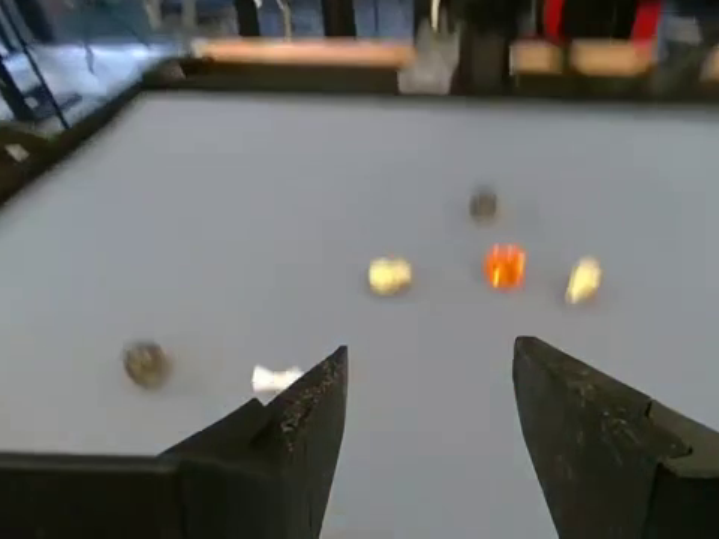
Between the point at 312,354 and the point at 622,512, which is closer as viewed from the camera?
the point at 622,512

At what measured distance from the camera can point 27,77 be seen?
8.699 feet

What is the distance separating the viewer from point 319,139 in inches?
17.36

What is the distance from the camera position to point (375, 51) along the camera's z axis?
577 mm

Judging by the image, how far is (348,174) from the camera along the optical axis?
393 mm

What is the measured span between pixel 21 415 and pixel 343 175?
26.2cm

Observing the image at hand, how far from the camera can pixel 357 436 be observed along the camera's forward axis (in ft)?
0.727

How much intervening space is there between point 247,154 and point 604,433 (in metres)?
0.405

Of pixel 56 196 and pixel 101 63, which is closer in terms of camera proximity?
pixel 56 196

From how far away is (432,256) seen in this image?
311 millimetres

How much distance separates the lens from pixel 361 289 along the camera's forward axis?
0.293 m

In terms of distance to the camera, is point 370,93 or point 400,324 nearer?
point 400,324

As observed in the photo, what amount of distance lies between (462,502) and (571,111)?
0.388 metres

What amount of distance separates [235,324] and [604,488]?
0.773ft

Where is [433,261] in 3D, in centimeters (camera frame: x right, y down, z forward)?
(4.7, -0.5, 30.9)

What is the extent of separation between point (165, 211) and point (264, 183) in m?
0.078

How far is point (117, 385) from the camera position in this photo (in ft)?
0.829

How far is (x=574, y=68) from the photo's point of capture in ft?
1.595

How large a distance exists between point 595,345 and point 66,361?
284 mm

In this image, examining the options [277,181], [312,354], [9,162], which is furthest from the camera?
[9,162]

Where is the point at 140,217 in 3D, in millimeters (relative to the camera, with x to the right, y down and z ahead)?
(-164, -39, 367)

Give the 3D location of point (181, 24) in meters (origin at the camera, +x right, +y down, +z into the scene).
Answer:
(-0.971, -1.342, 2.686)

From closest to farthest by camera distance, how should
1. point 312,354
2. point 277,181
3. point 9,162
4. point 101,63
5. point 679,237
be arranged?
point 312,354, point 679,237, point 277,181, point 9,162, point 101,63
